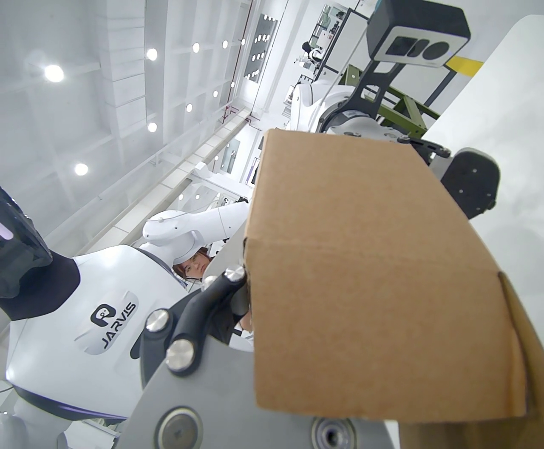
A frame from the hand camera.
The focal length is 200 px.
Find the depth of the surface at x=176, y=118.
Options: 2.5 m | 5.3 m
5.3 m
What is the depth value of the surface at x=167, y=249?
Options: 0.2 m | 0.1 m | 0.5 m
0.5 m
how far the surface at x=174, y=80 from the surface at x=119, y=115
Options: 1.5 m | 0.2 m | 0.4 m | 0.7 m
1.5 m
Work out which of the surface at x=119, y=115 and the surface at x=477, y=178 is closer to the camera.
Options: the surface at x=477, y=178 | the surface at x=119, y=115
the surface at x=477, y=178
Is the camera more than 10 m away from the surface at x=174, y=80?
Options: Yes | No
No
